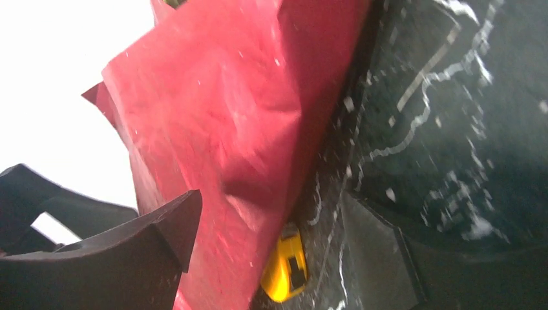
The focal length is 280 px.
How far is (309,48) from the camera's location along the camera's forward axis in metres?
0.112

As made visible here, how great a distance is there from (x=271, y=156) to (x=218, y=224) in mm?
71

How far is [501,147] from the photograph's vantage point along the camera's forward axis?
0.294 feet

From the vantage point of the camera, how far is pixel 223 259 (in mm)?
193

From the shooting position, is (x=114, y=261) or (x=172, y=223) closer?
(x=114, y=261)

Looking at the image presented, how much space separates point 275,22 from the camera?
0.105 metres

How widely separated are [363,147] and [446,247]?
0.077m

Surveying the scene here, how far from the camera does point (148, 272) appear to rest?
0.280 ft

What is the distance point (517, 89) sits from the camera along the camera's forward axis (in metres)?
0.083

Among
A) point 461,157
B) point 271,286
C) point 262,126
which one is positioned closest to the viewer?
point 461,157

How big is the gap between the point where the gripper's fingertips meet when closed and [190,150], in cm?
5.2

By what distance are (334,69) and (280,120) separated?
1.26 inches

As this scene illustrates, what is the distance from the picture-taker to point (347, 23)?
11.4 cm

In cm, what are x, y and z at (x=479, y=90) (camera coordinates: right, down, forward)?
(6.8, -2.2, 9.2)

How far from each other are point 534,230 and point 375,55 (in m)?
0.086

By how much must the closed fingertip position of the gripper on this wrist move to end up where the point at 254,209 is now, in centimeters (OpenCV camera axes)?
(-0.3, 1.2, 0.9)

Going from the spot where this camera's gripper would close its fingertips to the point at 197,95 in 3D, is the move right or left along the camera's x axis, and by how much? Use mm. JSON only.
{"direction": "left", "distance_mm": 34}

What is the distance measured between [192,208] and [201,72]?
0.229ft

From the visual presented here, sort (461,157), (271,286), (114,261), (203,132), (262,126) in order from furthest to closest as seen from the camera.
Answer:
1. (271,286)
2. (203,132)
3. (262,126)
4. (461,157)
5. (114,261)

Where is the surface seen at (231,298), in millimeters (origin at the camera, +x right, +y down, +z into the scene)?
(-32, 105, 209)

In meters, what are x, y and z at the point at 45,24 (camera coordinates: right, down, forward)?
(-0.424, -0.248, 0.513)

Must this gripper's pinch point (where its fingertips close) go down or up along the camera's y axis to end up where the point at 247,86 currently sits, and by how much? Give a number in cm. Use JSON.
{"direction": "up", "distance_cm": 5.1}

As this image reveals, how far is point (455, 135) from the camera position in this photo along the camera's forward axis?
0.331ft

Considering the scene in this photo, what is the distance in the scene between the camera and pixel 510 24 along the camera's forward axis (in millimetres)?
82

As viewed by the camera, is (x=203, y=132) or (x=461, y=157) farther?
(x=203, y=132)

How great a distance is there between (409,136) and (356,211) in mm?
39

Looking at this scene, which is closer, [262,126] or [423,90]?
[423,90]
